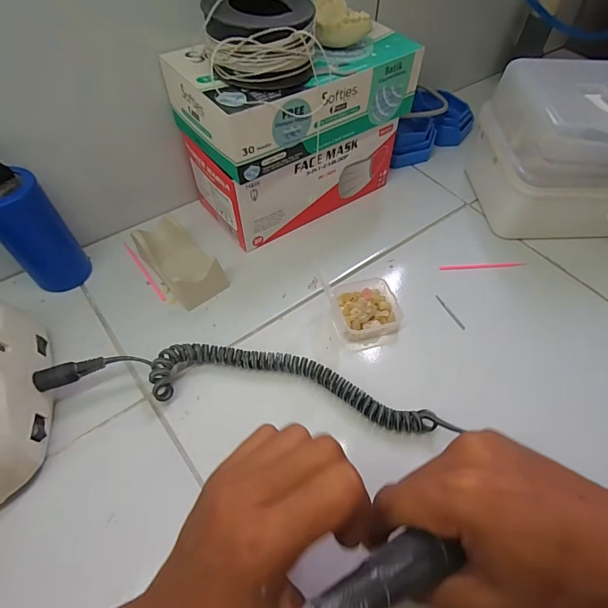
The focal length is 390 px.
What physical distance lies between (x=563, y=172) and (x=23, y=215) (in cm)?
47.2

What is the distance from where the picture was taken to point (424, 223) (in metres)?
0.435

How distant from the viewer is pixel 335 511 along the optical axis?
0.530ft

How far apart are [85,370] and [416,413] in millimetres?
253

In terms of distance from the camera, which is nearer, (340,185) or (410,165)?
(340,185)

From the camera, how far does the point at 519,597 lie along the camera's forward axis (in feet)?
0.531

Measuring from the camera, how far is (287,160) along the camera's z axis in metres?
0.350

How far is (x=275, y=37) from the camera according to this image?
0.286 meters

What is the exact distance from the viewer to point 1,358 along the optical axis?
0.270 meters

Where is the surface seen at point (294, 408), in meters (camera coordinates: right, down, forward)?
(-0.007, 0.084, 0.308)

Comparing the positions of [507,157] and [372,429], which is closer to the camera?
[372,429]

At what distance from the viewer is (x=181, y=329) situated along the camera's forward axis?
0.355 m

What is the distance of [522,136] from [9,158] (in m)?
0.451

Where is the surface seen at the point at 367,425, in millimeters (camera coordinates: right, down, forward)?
(51, 97, 299)

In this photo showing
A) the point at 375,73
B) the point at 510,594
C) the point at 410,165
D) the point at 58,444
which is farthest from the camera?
the point at 410,165

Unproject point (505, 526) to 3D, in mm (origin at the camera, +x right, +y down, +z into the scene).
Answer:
(90, 99, 161)

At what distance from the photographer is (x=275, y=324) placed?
359mm

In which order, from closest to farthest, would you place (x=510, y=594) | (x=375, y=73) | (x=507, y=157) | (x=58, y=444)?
1. (x=510, y=594)
2. (x=58, y=444)
3. (x=375, y=73)
4. (x=507, y=157)

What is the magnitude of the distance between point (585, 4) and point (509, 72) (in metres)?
0.449

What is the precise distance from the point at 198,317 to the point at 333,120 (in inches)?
8.43

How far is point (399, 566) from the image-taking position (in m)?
0.166

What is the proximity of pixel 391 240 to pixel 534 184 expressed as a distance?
0.147m

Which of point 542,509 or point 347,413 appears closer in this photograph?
point 542,509
